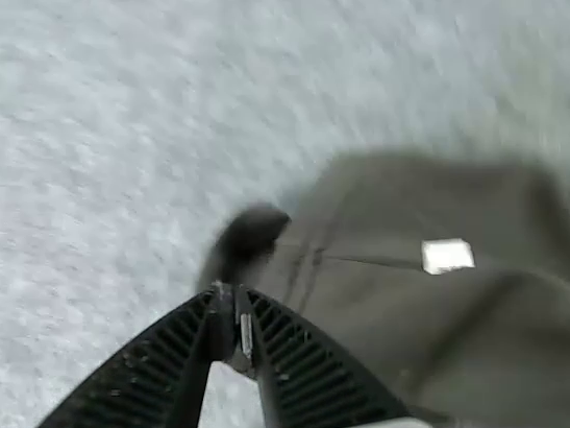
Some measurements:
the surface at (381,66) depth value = 25.1 cm.
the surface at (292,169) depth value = 25.6 cm.
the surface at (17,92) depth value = 25.1 cm.
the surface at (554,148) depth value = 25.7 cm.
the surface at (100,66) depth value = 24.9 cm.
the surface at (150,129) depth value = 25.3 cm.
